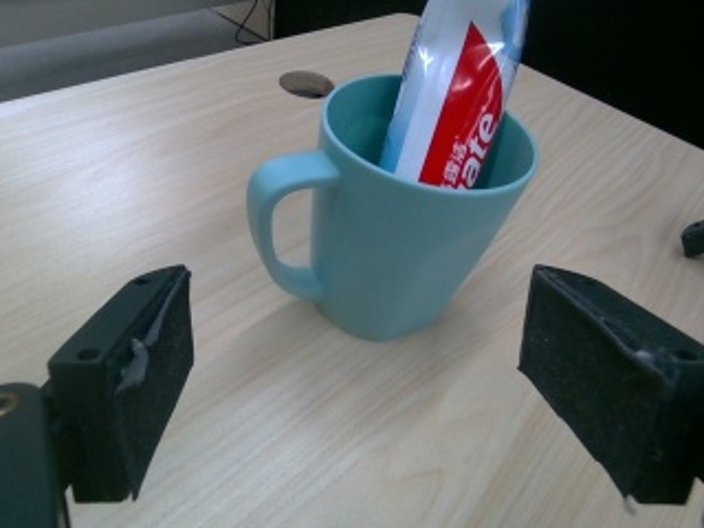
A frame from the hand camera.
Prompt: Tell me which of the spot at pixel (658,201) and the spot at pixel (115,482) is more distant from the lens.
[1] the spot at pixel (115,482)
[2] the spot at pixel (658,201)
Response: 2

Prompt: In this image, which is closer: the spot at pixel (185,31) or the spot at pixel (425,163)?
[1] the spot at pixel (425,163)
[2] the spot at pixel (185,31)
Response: 1

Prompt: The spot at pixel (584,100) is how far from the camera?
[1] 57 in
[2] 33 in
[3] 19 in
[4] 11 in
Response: 3

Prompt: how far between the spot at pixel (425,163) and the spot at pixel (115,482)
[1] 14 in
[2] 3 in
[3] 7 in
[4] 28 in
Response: 3

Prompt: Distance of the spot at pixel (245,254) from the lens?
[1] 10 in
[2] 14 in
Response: 1

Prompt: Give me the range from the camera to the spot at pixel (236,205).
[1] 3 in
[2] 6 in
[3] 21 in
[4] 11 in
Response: 4

